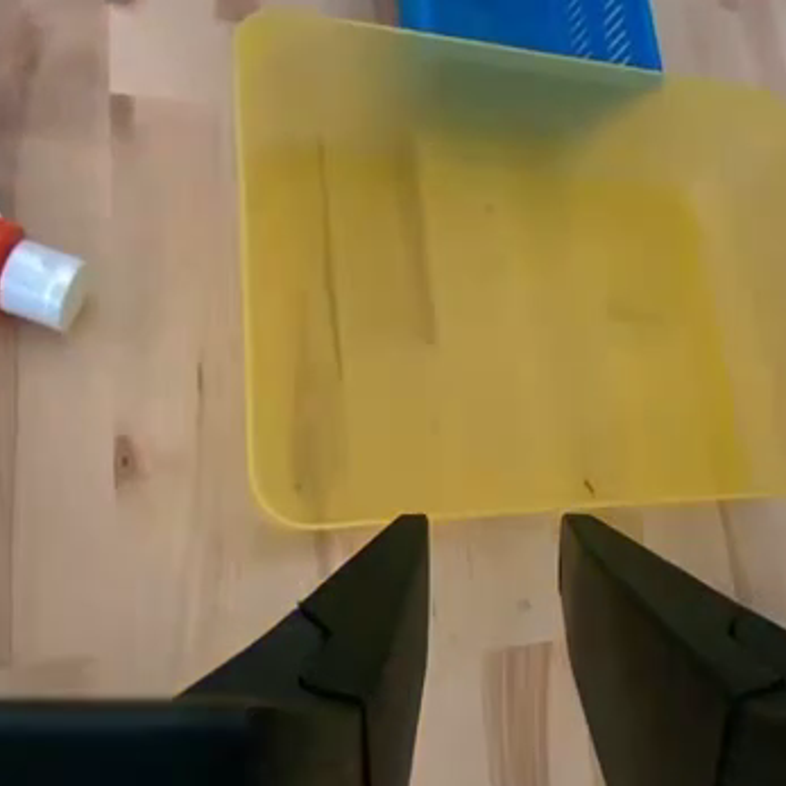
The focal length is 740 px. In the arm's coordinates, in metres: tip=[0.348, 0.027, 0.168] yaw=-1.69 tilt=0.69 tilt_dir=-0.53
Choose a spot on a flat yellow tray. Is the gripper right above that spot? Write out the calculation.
Flat yellow tray: pixel (540, 295)
Going straight down, the gripper lands at: (311, 591)
Offset right in the picture ≈ 0.102 m
Offset up in the picture ≈ 0.136 m
Picture right, in the arm's axes = (cos(yaw), sin(yaw)) = (cos(-1.69), sin(-1.69)) = (-0.119, -0.993)
Picture up, in the arm's axes = (-sin(yaw), cos(yaw)) = (0.993, -0.119)
Move = offset right × picture right + offset up × picture up = 0.102 × (-0.119, -0.993) + 0.136 × (0.993, -0.119) = (0.123, -0.117) m
Target = tip + move = (0.348, 0.027) + (0.123, -0.117) = (0.471, -0.090) m
Distance to move = √(0.123² + (-0.117)²) = 0.170 m
Lined up (within 0.02 m)? 0.170 ≥ 0.02, so no
